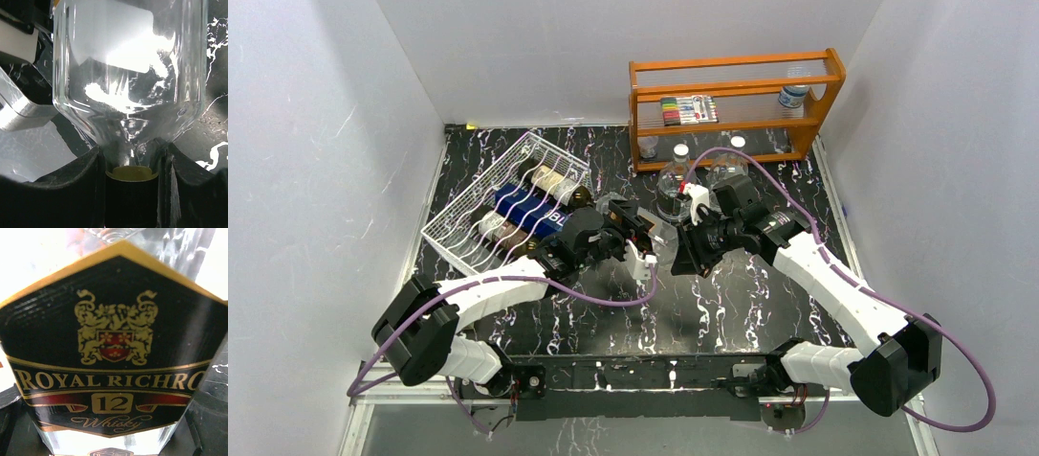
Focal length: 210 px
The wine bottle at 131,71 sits 3.7 inches from the camera.
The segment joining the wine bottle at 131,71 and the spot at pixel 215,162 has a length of 9.7 inches.
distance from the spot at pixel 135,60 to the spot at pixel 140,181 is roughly 2.4 inches
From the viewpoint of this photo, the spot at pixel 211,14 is 9.8 inches away.
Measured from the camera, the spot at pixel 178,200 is 2.8 inches away.
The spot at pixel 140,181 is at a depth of 4.2 inches.
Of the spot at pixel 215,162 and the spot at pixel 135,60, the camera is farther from the spot at pixel 215,162.
